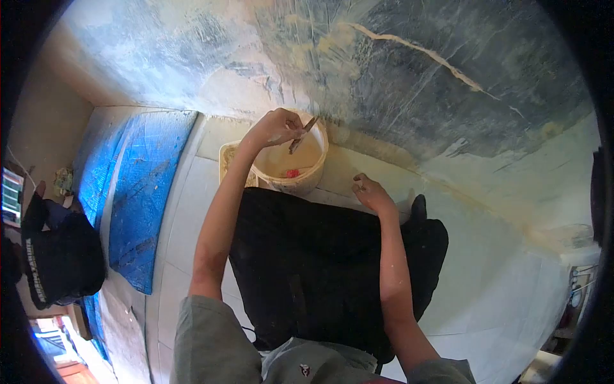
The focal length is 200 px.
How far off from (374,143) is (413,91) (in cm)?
24.1

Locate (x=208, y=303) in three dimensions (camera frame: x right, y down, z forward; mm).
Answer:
(-116, 129, 191)

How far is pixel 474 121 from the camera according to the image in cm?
26.0

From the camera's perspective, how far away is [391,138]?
0.461 meters

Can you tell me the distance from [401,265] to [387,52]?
0.392 meters

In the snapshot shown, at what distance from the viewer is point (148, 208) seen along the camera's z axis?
0.567 meters

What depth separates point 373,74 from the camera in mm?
289

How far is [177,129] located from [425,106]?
79.6 cm

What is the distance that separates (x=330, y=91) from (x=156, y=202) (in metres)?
0.673

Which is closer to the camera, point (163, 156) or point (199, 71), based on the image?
point (199, 71)

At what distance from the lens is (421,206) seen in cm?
47.4

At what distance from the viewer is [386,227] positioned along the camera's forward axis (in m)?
0.370

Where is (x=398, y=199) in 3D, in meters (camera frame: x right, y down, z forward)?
(0.285, 0.009, 0.553)

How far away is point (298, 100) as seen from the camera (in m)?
0.446

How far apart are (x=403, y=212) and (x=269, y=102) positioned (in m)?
0.499

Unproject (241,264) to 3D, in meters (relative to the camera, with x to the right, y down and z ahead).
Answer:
(-0.139, 0.150, 0.402)

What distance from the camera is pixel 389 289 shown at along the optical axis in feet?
1.096

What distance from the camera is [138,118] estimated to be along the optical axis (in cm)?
63.7

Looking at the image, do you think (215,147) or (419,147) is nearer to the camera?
(419,147)

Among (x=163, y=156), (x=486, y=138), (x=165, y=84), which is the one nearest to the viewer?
(x=486, y=138)

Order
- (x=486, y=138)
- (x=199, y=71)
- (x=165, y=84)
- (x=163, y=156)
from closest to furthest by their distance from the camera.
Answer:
(x=486, y=138) < (x=199, y=71) < (x=165, y=84) < (x=163, y=156)

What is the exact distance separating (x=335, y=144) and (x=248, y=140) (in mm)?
347
